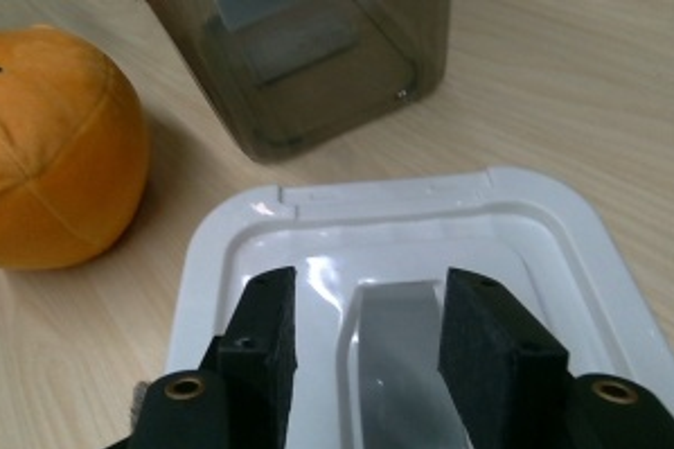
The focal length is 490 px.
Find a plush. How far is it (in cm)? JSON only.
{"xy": [7, 179], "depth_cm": 19.3}
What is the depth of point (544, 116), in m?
0.25
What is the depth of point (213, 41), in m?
0.21
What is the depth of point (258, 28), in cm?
20.5
